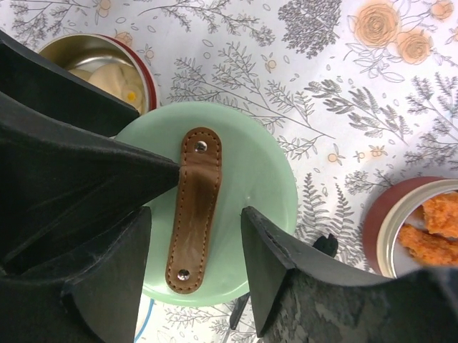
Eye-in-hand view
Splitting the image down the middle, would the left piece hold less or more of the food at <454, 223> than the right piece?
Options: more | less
less
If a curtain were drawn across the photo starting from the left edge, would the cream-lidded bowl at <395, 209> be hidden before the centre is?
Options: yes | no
no
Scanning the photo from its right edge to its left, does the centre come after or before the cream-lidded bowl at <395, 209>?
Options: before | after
after
